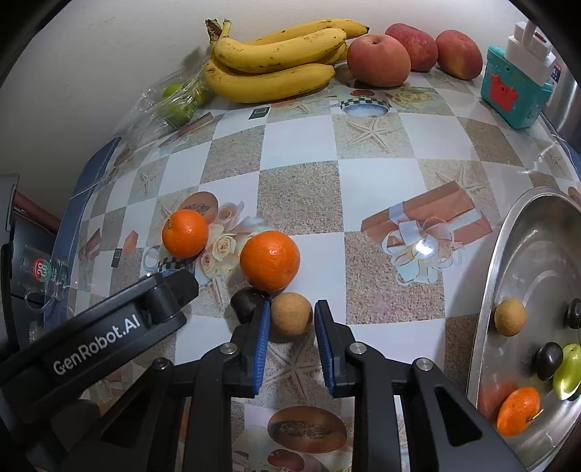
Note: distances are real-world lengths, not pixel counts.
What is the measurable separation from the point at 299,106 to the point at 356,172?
10.9 centimetres

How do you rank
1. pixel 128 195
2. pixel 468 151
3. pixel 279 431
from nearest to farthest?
pixel 279 431
pixel 468 151
pixel 128 195

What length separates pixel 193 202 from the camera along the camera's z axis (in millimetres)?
198

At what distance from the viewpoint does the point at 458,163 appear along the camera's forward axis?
13.5cm

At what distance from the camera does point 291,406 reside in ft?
0.391

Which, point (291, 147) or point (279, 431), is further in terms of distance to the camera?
point (291, 147)

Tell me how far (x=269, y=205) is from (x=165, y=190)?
0.449 feet

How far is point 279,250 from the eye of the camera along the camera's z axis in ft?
0.403

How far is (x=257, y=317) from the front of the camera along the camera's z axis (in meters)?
0.103

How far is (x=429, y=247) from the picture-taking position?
0.417 feet

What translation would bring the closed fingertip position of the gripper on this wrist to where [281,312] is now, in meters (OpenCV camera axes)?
(-0.005, -0.002, -0.009)

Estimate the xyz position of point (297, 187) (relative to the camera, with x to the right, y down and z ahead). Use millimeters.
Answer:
(6, -48, 168)

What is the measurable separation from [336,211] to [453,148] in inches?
5.01

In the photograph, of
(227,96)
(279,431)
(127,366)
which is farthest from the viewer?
(227,96)

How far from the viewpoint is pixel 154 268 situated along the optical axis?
189mm

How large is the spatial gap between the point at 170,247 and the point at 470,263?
21.9 cm

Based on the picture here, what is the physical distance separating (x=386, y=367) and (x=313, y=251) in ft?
0.310

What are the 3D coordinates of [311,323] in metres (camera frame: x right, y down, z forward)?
(0.013, 0.044, 0.125)

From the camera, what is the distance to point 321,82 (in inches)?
7.55

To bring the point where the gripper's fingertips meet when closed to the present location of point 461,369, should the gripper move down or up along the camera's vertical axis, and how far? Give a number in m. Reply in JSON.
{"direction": "down", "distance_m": 0.041}

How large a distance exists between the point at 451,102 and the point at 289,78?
185 mm

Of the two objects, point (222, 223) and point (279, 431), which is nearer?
point (279, 431)

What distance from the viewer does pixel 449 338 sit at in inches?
4.17

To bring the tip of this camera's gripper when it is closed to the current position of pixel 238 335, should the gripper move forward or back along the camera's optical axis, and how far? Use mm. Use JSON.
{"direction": "back", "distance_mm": 37}

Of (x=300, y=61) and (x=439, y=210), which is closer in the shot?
(x=439, y=210)

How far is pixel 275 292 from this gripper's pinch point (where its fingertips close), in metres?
0.020

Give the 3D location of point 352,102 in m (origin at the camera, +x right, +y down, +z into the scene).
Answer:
(0.065, -0.150, 0.184)
